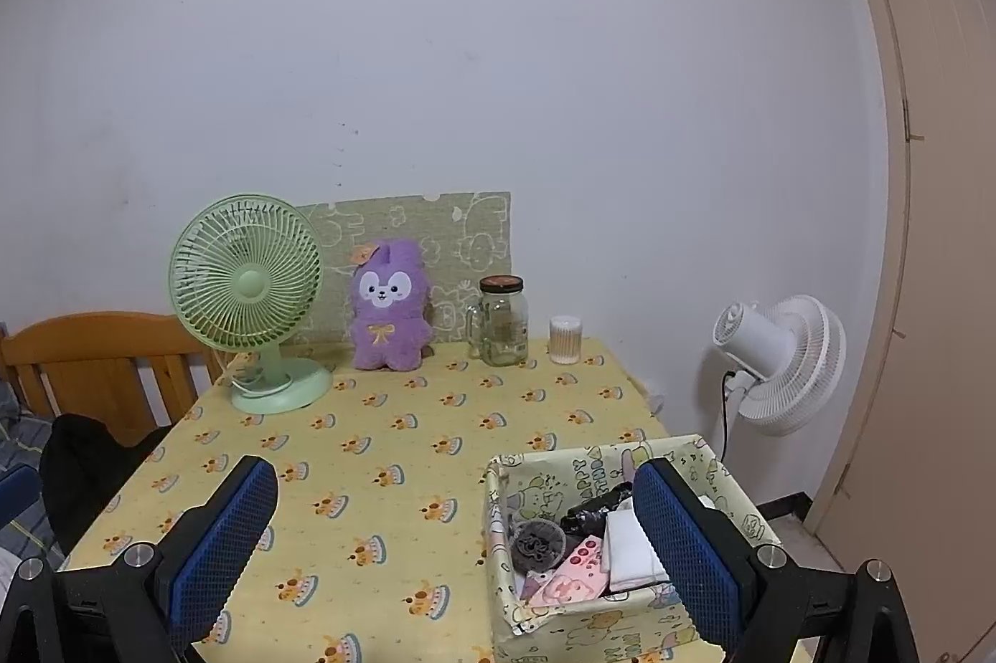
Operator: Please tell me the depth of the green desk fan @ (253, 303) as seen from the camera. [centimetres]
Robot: About 53.0 cm
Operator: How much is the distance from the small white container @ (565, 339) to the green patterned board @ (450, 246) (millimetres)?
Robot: About 266 mm
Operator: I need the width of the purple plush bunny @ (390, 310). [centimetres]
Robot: About 12.8 cm
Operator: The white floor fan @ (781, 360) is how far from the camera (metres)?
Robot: About 0.667 m
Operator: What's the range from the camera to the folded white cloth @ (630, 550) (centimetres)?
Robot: About 27.3 cm
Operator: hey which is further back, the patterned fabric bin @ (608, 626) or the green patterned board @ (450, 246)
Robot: The green patterned board
